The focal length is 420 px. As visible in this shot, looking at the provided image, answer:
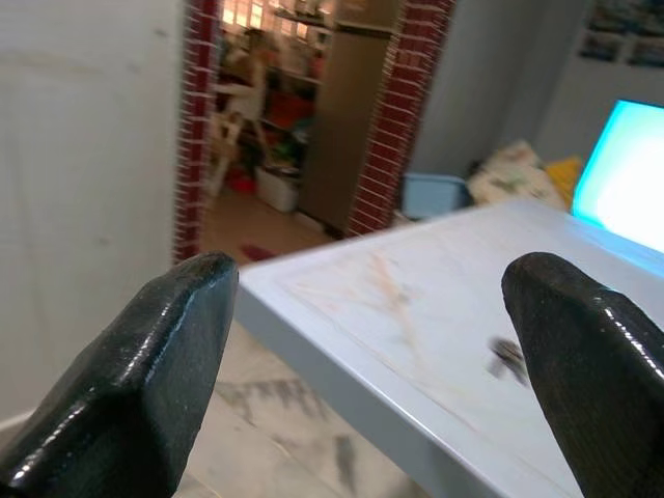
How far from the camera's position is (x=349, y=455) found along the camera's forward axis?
106.4 cm

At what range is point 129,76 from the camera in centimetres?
81.3

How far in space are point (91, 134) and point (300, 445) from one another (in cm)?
85.8

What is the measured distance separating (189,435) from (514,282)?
0.08 meters

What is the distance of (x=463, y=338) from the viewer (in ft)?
1.20

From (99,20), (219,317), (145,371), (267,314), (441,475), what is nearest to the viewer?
(145,371)

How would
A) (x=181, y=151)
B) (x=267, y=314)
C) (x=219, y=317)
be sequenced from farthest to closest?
(x=181, y=151), (x=267, y=314), (x=219, y=317)

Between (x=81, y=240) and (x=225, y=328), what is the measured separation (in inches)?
35.48

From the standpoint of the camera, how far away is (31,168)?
773 mm

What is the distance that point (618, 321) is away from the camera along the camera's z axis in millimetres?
68

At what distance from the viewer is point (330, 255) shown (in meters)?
0.46

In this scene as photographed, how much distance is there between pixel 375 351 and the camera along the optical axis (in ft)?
1.07

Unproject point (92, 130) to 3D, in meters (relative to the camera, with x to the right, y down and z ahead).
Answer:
(-0.460, -0.221, 0.806)

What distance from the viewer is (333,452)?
106.5 cm

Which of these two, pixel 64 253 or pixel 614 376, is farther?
pixel 64 253

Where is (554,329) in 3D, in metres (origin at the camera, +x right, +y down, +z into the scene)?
(0.043, 0.016, 0.081)

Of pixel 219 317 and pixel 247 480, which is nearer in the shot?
pixel 219 317

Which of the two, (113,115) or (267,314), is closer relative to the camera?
(267,314)

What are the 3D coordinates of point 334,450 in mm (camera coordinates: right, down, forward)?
(7, 527, 1072)

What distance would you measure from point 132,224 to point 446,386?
0.81 meters

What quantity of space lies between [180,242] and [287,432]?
0.56 m

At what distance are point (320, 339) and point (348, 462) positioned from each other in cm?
86.1

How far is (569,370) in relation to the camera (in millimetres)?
76
